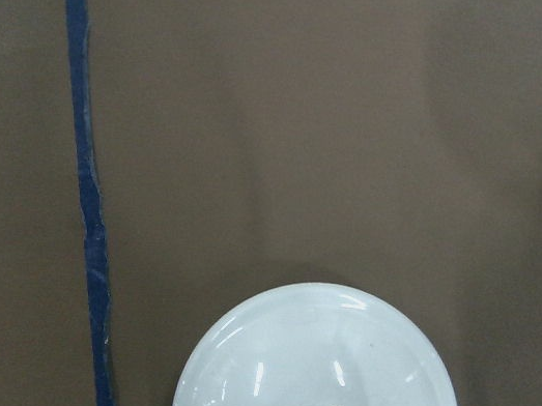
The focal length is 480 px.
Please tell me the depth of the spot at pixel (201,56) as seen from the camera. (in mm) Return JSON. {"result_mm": 209}
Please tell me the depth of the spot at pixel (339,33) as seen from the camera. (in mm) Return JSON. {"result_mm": 206}
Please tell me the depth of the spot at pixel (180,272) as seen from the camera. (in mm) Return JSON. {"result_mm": 207}
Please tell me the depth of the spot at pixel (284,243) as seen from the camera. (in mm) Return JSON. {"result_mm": 205}
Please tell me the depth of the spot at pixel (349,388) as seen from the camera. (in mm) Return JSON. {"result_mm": 179}
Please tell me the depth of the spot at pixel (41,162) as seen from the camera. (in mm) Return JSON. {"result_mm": 211}
